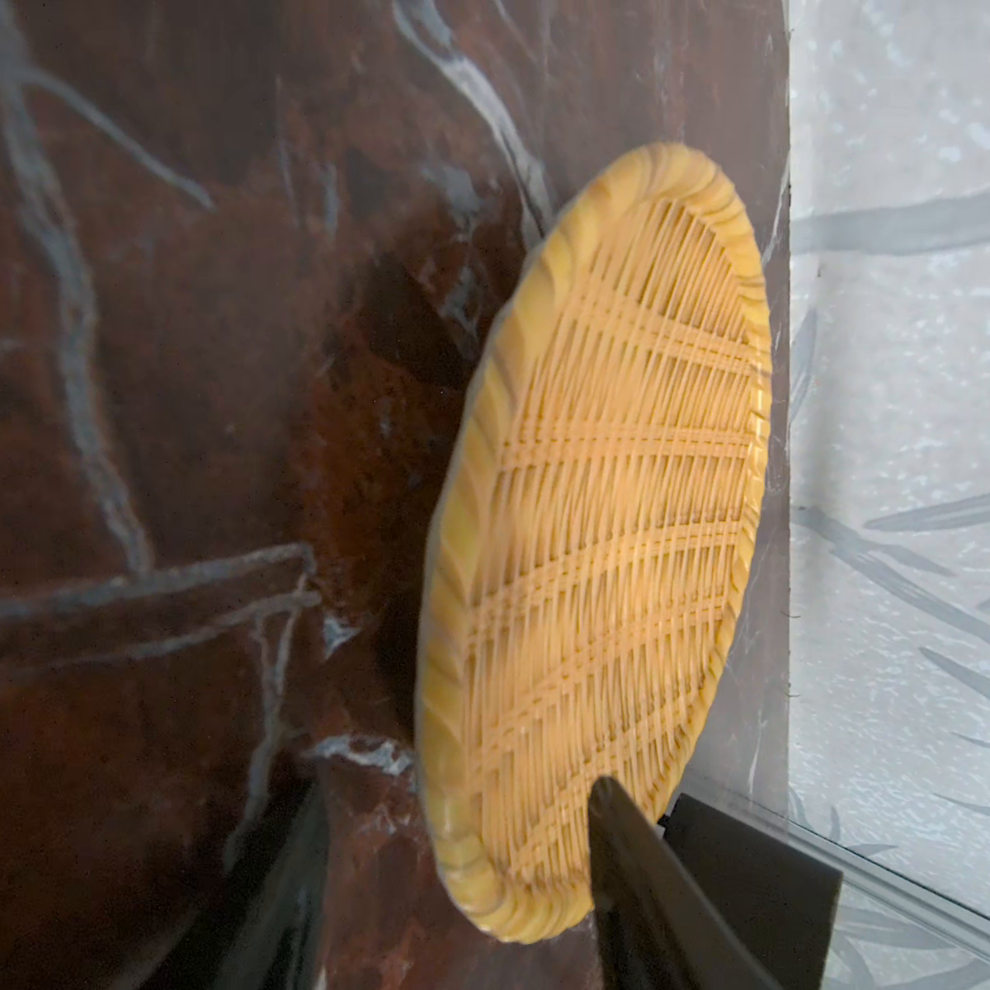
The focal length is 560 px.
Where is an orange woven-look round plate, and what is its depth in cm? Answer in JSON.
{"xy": [596, 517], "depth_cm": 14.5}
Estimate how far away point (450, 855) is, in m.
0.09
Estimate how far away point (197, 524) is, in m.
0.07
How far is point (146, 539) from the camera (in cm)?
7.0
